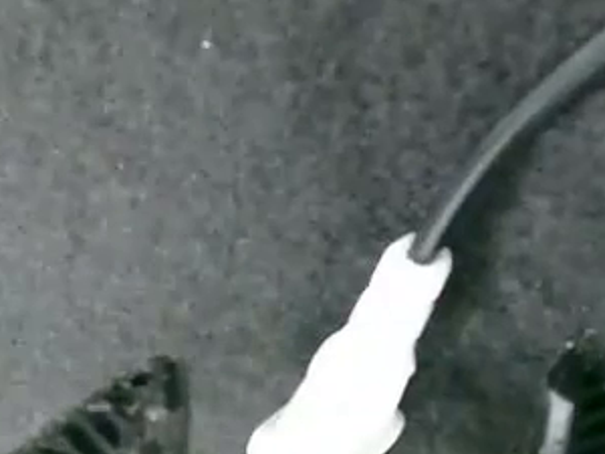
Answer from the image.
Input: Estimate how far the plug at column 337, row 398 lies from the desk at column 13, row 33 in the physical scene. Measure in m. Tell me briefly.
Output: Somewhere around 0.067 m.
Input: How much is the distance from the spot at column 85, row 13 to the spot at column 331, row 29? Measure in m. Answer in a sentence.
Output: That's roughly 0.033 m.
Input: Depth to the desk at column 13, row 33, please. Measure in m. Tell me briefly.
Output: Roughly 0.124 m.
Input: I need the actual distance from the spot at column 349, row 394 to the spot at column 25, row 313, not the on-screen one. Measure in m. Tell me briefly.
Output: Roughly 0.067 m.
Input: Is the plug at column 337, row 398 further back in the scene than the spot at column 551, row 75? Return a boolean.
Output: True
